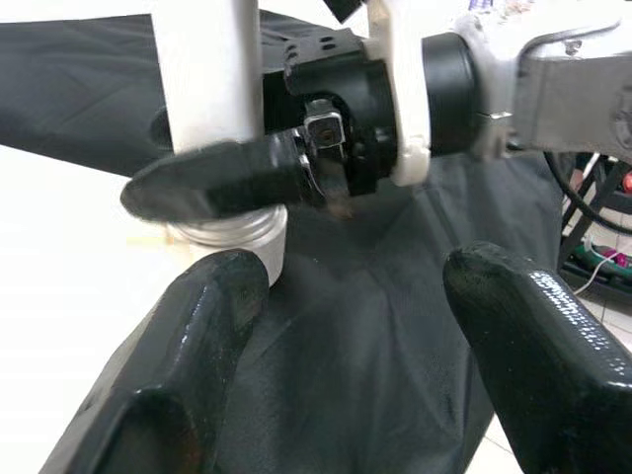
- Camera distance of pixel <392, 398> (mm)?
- approx. 174 millimetres
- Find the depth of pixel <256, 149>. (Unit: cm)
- approx. 12.6 centimetres
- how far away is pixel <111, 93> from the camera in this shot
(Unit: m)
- approx. 0.361 metres
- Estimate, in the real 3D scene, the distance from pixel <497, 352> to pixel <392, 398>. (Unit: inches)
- approx. 4.4 inches
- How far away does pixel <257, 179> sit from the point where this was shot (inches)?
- approx. 5.0 inches
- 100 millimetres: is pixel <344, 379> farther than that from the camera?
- yes
